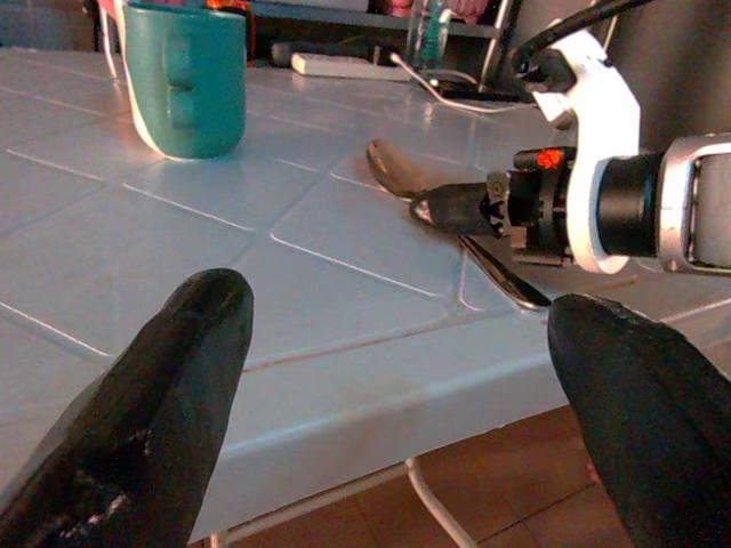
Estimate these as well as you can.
Find the depth of pixel (680, 451). Roughly is fine. Answer: about 6 cm
please estimate depth for pixel (683, 170)
Roughly is fine. Answer: about 17 cm
At what distance from the camera does pixel (524, 517) appear? Roughly is fine. Answer: about 89 cm
Depth to pixel (82, 164), please. Roughly is fine. Answer: about 30 cm
Pixel (47, 97) and pixel (308, 329): distance? Roughly is fine. Answer: about 41 cm
What depth would a depth sensor at the camera report for pixel (47, 97)? Roughly is fine. Answer: about 43 cm
Looking at this photo, what's the depth of pixel (197, 240)? Roughly is fine. Answer: about 24 cm
